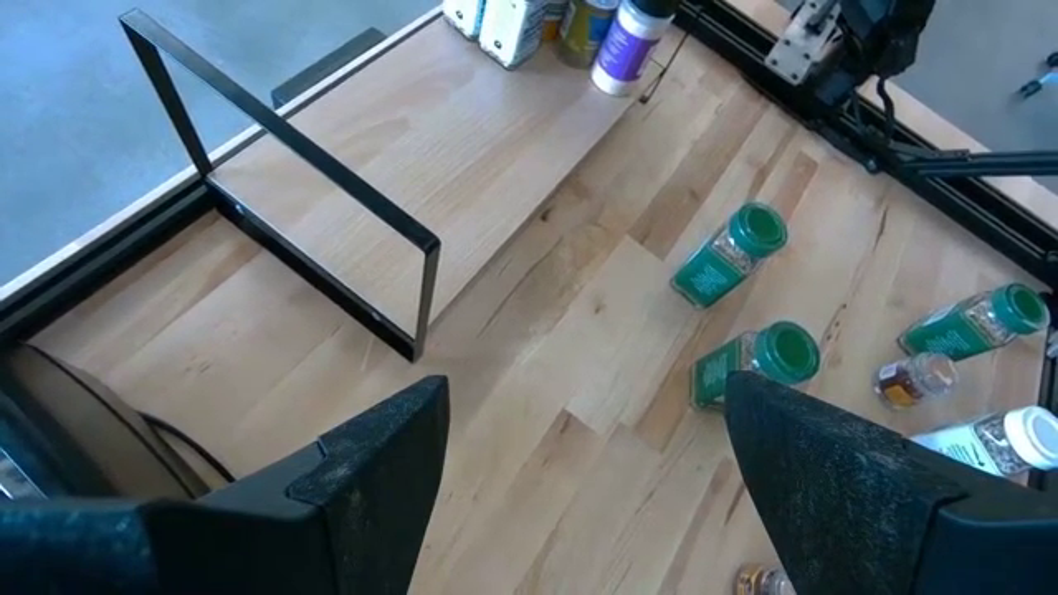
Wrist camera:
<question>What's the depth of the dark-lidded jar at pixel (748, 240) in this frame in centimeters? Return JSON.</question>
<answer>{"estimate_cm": 41.2}</answer>
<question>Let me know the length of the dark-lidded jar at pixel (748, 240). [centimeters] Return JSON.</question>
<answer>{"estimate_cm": 11.0}</answer>
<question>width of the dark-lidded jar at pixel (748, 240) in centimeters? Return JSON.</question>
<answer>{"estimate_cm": 4.3}</answer>
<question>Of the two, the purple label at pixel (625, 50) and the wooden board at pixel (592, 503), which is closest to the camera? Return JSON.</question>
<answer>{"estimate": "wooden board"}</answer>
